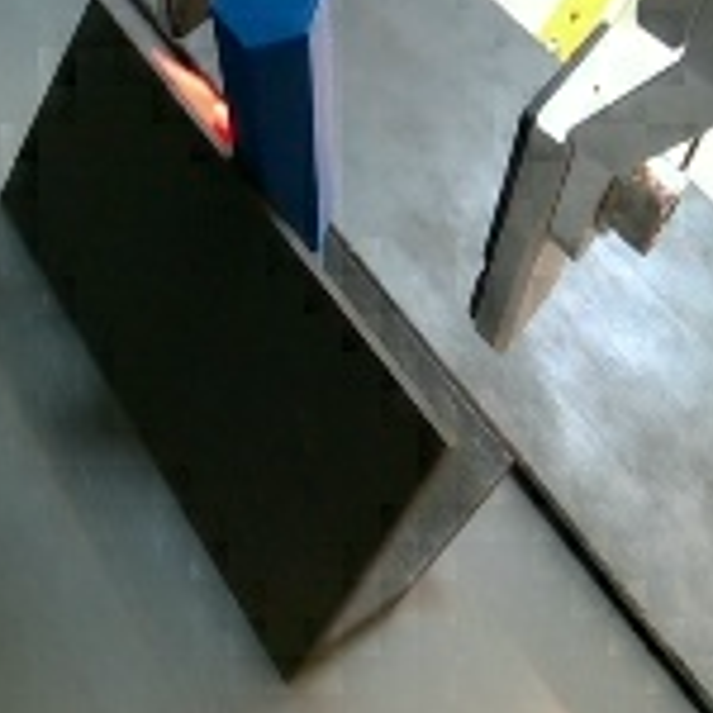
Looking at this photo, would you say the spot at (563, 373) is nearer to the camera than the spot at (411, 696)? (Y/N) N
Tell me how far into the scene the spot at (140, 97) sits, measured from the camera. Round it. 17 cm
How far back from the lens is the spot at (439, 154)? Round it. 44 cm
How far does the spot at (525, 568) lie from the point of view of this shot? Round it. 30 cm
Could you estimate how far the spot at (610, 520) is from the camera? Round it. 36 cm
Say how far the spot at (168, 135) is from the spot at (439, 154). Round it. 29 cm
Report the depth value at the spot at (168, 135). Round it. 16 cm
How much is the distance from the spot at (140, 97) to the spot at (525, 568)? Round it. 20 cm
